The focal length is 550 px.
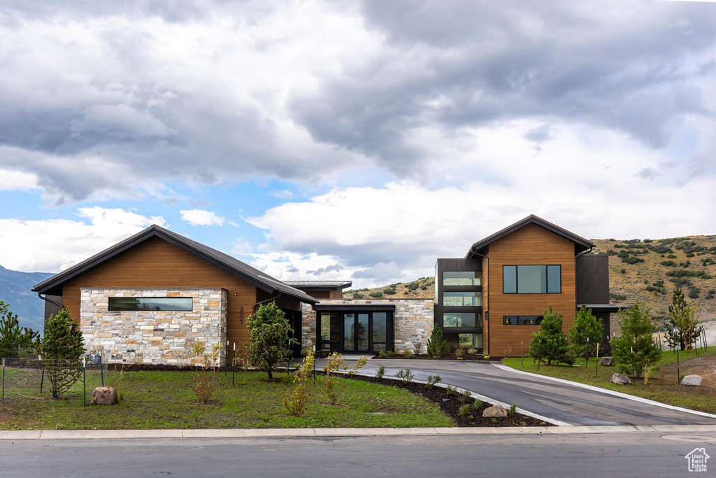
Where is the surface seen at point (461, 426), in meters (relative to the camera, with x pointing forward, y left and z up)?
(11.71, -2.21, -4.01)

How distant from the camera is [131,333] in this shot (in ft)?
68.6

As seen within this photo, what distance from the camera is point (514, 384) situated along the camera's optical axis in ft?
59.6

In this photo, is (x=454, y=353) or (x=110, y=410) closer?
(x=110, y=410)

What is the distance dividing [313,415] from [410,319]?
2152 cm

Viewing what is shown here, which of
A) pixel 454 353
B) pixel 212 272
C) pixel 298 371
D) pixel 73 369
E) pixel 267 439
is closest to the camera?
pixel 267 439

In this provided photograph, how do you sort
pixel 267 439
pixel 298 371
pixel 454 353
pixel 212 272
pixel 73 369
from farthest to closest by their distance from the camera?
1. pixel 454 353
2. pixel 212 272
3. pixel 298 371
4. pixel 73 369
5. pixel 267 439

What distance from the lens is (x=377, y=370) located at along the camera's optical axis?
2144 cm

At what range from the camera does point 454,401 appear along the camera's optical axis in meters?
14.3

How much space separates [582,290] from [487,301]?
19.4 feet

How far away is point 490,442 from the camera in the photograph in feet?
34.2

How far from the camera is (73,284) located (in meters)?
21.9

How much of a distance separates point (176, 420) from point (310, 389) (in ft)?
16.4

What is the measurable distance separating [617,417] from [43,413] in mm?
13066

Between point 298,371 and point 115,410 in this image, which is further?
point 298,371

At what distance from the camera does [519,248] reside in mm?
30516

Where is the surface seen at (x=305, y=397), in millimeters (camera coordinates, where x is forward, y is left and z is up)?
(12570, 1213, -3632)

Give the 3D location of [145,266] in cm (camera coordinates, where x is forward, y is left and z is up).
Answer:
(2178, 848, -109)

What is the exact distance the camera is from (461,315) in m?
33.9

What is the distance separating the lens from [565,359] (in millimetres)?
24500

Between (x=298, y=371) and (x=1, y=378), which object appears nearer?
(x=1, y=378)

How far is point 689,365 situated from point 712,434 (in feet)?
38.9

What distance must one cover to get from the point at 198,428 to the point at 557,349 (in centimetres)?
1820
